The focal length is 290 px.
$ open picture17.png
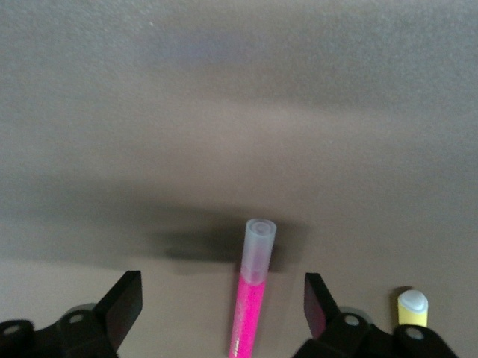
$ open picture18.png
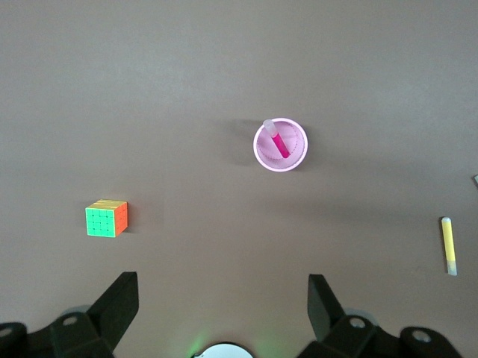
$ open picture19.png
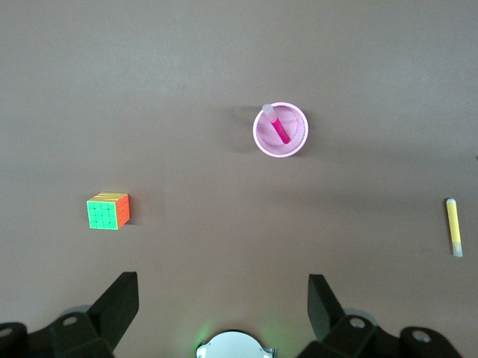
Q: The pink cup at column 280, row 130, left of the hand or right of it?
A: Right
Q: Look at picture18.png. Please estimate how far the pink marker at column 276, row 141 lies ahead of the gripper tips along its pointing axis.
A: 34.8 centimeters
